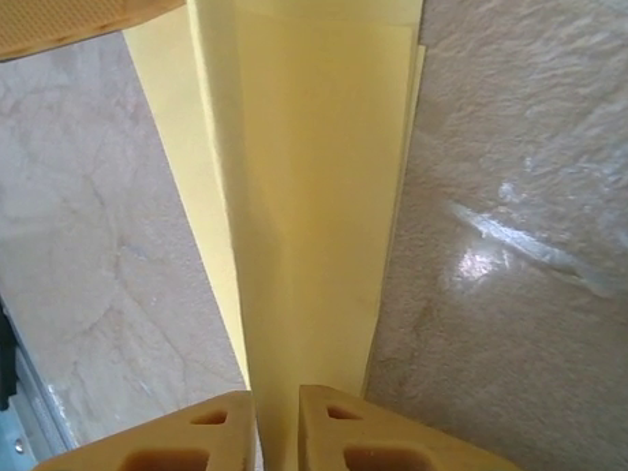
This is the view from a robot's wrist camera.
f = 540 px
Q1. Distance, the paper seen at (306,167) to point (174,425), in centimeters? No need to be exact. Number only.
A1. 4

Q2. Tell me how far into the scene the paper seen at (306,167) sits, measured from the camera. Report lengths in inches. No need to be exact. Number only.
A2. 4

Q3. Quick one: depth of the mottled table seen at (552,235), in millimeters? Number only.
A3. 68

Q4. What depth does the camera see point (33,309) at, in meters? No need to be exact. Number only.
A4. 0.27

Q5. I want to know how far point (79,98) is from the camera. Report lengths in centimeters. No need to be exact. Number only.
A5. 17

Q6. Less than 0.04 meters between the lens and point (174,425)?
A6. no

